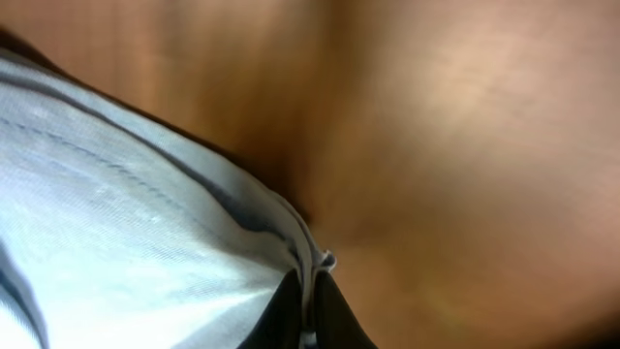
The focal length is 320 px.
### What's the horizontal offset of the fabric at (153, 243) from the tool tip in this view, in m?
Maybe 0.052 metres left.

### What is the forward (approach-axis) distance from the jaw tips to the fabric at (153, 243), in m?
0.014 metres or so.

